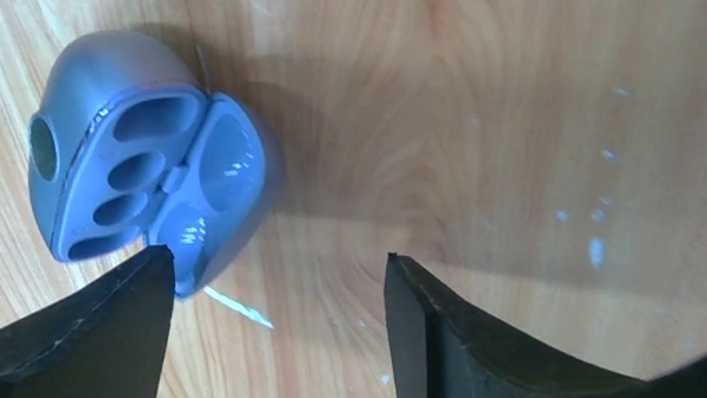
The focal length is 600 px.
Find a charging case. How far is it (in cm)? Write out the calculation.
Position in the image: (156, 162)
Edge pixels: (33, 118), (262, 216)
Apparent span = sqrt((262 - 33)^2 + (216 - 118)^2) = 249 px
Actual span ≈ 5.6 cm
Distance = focal length * actual span / apparent span = 600 * 5.6 / 249 = 13.5 cm
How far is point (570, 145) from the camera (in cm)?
12.7
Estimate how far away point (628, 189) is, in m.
0.129
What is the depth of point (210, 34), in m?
0.136
